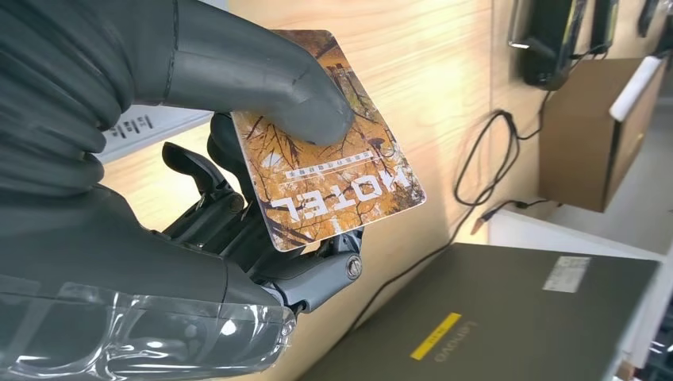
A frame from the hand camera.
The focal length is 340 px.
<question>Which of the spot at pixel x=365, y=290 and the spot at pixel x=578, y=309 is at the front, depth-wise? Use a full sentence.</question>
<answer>The nearer to the camera, of the spot at pixel x=365, y=290 and the spot at pixel x=578, y=309, is the spot at pixel x=578, y=309.</answer>
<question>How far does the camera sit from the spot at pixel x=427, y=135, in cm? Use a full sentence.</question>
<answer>In this image, the depth of the spot at pixel x=427, y=135 is roughly 46.1cm.</answer>
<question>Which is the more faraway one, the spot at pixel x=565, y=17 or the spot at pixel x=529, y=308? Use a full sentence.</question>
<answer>Out of the spot at pixel x=565, y=17 and the spot at pixel x=529, y=308, the one further from the camera is the spot at pixel x=565, y=17.</answer>
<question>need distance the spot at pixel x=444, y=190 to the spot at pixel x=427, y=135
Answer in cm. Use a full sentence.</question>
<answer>Measured point to point, the spot at pixel x=444, y=190 and the spot at pixel x=427, y=135 are 10.6cm apart.</answer>
